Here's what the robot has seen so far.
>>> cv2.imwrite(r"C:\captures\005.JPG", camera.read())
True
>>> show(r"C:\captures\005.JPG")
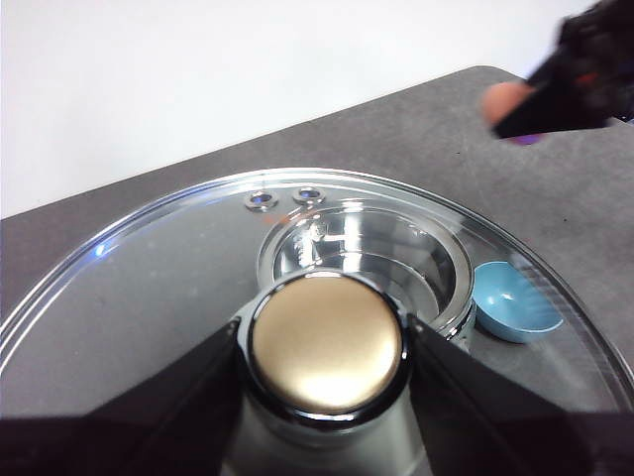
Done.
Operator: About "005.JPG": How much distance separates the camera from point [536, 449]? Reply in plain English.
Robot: Estimated at 6.1 cm.
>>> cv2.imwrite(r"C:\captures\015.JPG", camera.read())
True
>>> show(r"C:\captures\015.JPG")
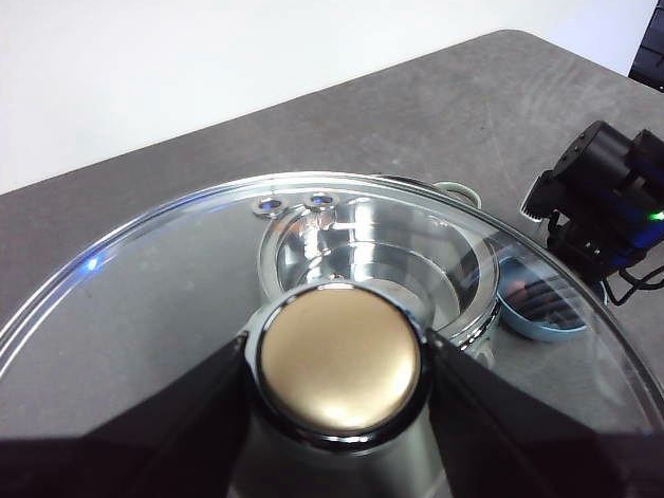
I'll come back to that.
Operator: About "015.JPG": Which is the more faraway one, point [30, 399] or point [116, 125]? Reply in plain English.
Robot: Point [116, 125] is the farther one.
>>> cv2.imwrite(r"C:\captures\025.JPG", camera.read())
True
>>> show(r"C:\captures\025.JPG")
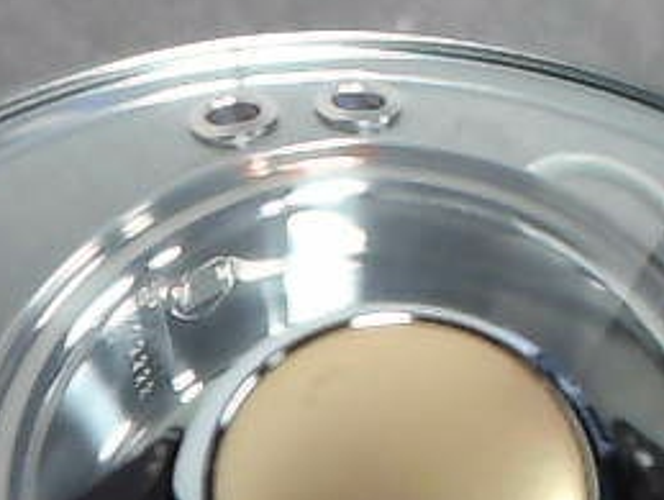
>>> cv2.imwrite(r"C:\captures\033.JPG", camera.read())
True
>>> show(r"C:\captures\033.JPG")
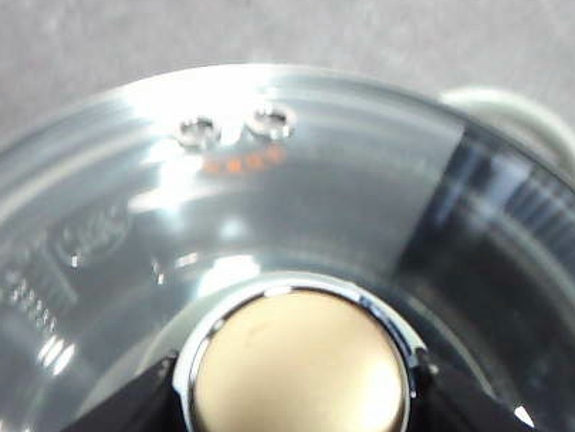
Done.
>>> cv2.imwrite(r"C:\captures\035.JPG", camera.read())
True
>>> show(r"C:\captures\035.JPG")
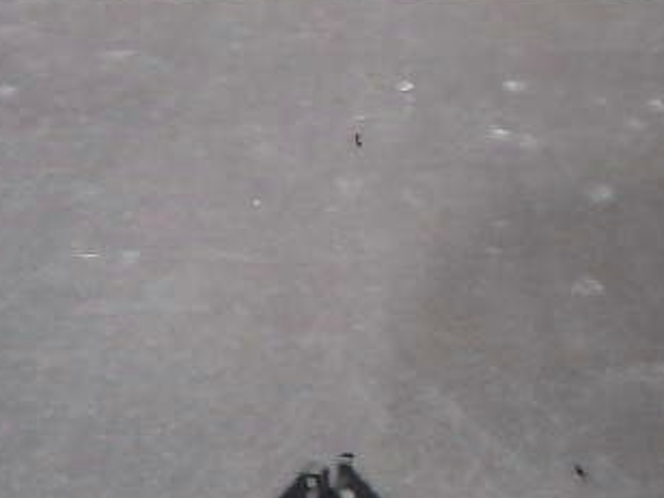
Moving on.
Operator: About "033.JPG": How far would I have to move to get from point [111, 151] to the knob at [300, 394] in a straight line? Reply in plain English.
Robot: About 13.2 cm.
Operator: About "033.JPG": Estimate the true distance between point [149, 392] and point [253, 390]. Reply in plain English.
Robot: Roughly 1.6 cm.
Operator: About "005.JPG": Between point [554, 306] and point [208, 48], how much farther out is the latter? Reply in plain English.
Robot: Point [208, 48] sits 62.1 cm further back.
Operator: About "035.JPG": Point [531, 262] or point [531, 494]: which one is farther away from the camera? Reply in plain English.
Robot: Point [531, 262] is the farther one.
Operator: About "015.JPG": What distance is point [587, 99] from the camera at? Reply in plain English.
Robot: 89.5 cm or so.
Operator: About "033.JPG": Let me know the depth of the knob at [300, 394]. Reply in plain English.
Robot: The depth is 9.9 cm.
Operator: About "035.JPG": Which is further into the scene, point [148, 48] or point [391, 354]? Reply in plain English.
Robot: Point [148, 48] is the more distant one.
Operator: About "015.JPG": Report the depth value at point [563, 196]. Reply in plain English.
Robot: It's about 46.4 cm away.
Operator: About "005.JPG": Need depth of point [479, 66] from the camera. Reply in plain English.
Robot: The camera is 117.7 cm from point [479, 66].
